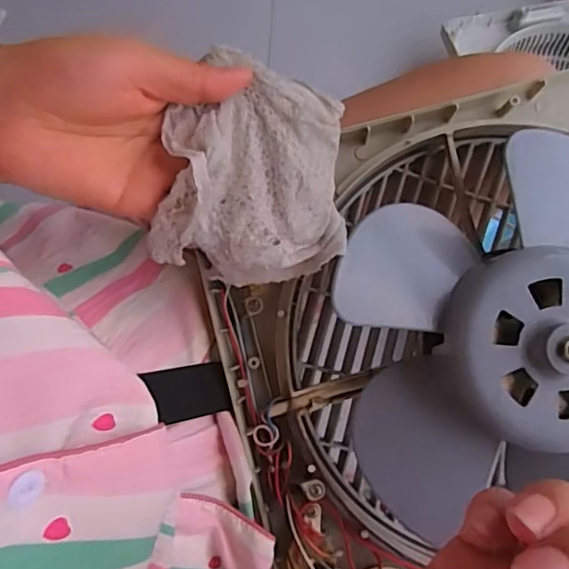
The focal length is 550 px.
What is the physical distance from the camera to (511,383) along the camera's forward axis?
0.970 ft

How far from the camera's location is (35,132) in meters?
0.248

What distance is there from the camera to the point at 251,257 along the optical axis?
29.0cm

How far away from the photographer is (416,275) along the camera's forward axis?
31.1 cm

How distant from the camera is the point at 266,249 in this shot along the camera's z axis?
0.288m

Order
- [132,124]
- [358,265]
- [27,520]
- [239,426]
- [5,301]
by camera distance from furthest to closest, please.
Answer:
[239,426] → [358,265] → [132,124] → [5,301] → [27,520]

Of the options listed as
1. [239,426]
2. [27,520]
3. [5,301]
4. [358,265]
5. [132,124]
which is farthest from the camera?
[239,426]

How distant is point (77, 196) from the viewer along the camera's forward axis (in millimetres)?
266

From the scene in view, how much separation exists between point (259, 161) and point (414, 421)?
0.169m

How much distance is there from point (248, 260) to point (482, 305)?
0.125 meters

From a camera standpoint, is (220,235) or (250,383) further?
(250,383)

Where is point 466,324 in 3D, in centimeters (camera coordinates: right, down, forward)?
(9.6, 2.0, 29.1)

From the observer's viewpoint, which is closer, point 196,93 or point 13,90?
point 13,90

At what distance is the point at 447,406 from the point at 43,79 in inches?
10.39

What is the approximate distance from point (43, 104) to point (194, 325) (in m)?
0.163

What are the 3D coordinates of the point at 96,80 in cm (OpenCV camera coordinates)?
(-8.3, -9.1, 24.3)

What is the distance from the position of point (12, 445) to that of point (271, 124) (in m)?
0.189

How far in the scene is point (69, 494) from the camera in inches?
9.19

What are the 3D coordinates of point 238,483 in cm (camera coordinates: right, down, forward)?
(-2.7, 11.7, 33.4)

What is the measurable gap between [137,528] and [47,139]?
0.579 feet

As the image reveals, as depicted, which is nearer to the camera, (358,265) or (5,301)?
(5,301)

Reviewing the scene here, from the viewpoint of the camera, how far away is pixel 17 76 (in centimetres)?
24.1

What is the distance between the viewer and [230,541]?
0.322 metres
